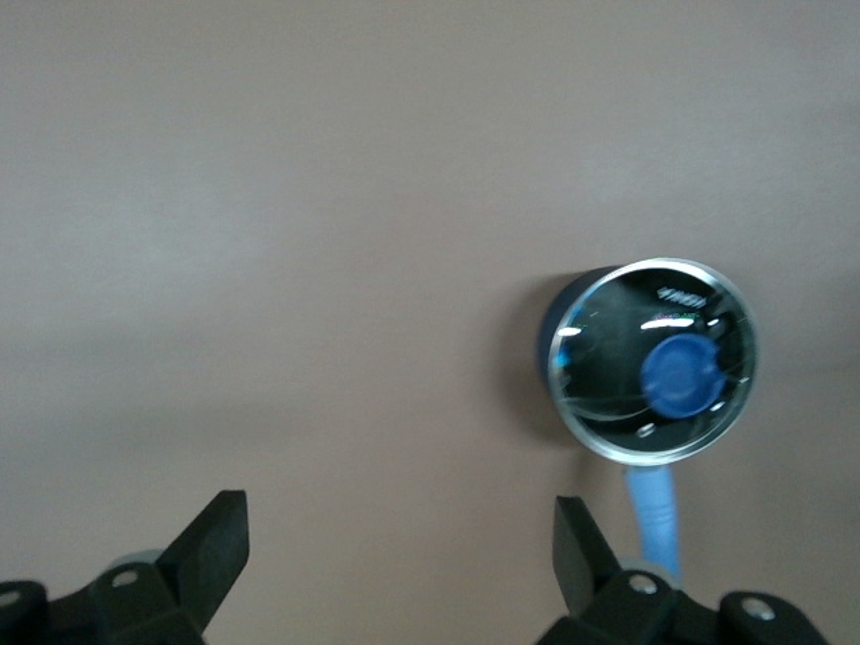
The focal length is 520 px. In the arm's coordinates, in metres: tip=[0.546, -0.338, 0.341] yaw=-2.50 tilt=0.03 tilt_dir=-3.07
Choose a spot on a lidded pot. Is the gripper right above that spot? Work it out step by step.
Lidded pot: at (652, 360)
Where the gripper would land: (415, 355)
Error right in the image ≈ 0.178 m
Error up in the image ≈ 0.012 m
Image right, in the arm's axes = (cos(yaw), sin(yaw)) = (cos(-2.50), sin(-2.50)) = (-0.801, -0.598)
Image up, in the arm's axes = (-sin(yaw), cos(yaw)) = (0.598, -0.801)
Move = error right × image right + error up × image up = 0.178 × (-0.801, -0.598) + 0.012 × (0.598, -0.801) = (-0.135, -0.116) m
Goal = tip + move = (0.546, -0.338) + (-0.135, -0.116) = (0.411, -0.454) m
Length of the move = √((-0.135)² + (-0.116)²) = 0.178 m
Lined up (within 0.02 m)? 0.178 ≥ 0.02, so no
